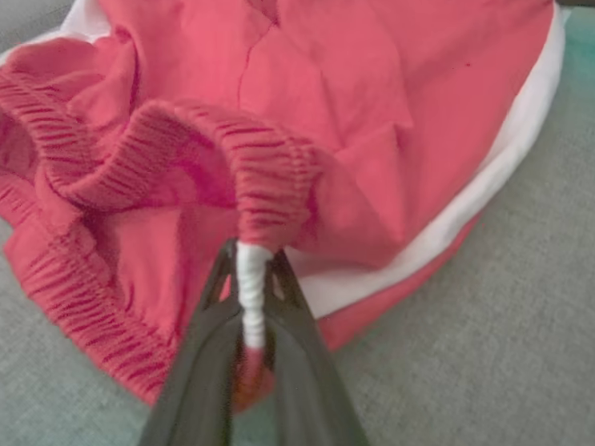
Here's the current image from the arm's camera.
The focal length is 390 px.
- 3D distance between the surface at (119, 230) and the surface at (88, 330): 3 cm.
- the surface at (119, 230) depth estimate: 12 cm.
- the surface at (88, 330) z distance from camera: 11 cm.
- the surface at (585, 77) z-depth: 22 cm.
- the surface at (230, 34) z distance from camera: 19 cm.
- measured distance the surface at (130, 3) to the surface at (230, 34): 8 cm.
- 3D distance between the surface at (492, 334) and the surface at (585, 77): 18 cm.
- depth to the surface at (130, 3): 21 cm.
